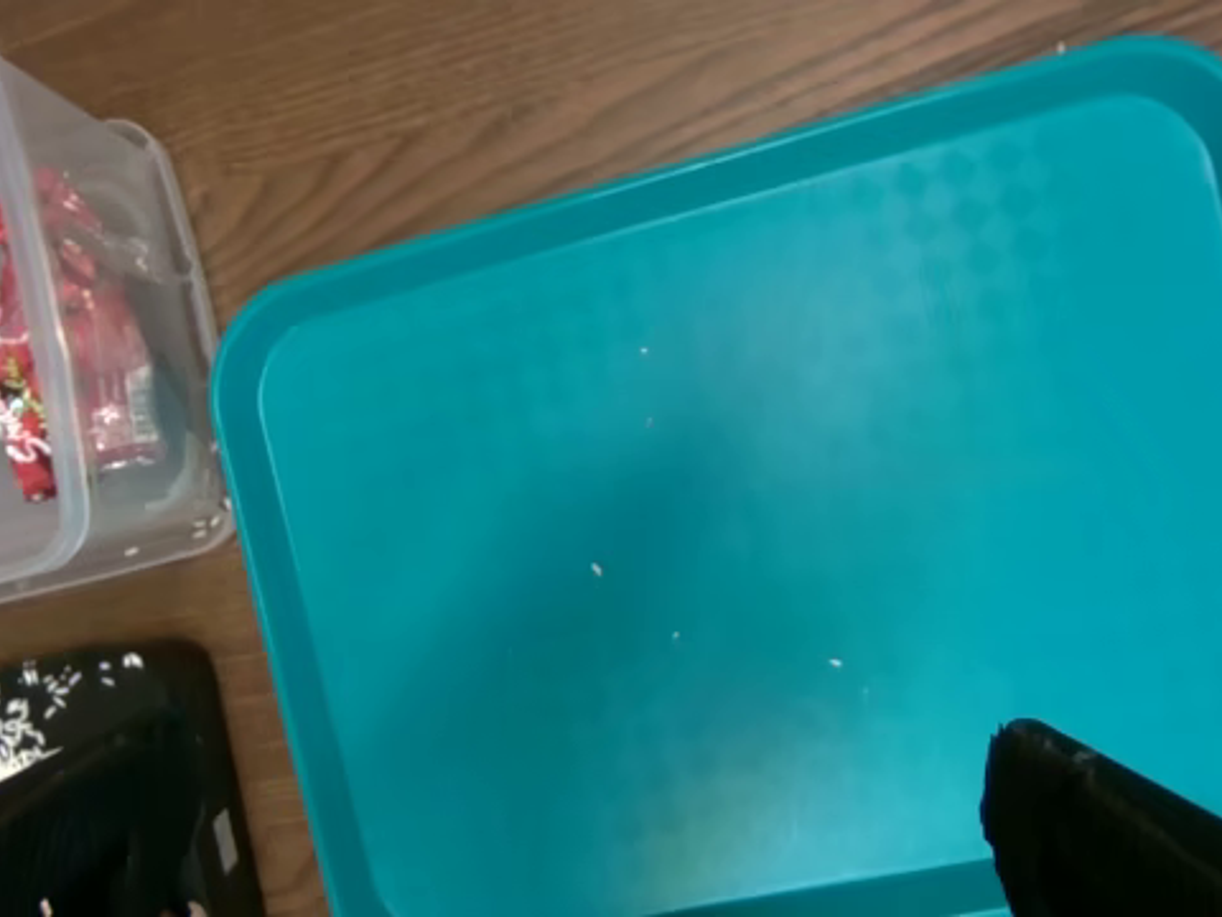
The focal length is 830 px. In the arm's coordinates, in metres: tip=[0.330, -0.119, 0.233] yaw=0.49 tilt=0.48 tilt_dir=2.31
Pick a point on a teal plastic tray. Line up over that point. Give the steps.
Teal plastic tray: at (810, 457)
Spot straight below the gripper: (667, 552)
Error right in the picture ~ 0.056 m
Error up in the picture ~ 0.038 m
Picture right, in the arm's axes = (cos(yaw), sin(yaw)) = (cos(0.49), sin(0.49)) = (0.882, 0.471)
Picture up, in the arm's axes = (-sin(yaw), cos(yaw)) = (-0.471, 0.882)
Move = error right * picture right + error up * picture up = 0.056 * (0.882, 0.471) + 0.038 * (-0.471, 0.882) = (0.031, 0.060) m
Target = tip + move = (0.330, -0.119) + (0.031, 0.060) = (0.361, -0.059) m
Length of the move = sqrt(0.031**2 + 0.060**2) = 0.068 m
Lined up before the move (within 0.02 m)? 0.068 >= 0.02, so no
